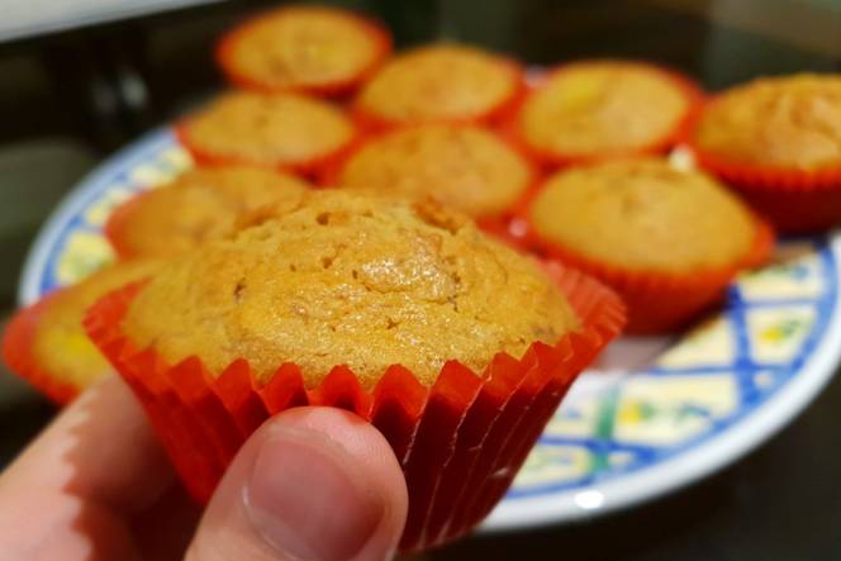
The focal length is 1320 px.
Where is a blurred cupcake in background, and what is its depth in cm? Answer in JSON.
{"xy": [649, 234], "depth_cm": 30.1}
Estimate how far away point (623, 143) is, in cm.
35.1
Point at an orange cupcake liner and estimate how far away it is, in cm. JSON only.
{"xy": [408, 412], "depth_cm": 17.3}
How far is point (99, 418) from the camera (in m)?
0.23
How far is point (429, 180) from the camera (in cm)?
33.0
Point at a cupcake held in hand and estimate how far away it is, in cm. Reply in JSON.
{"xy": [362, 342], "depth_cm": 17.7}
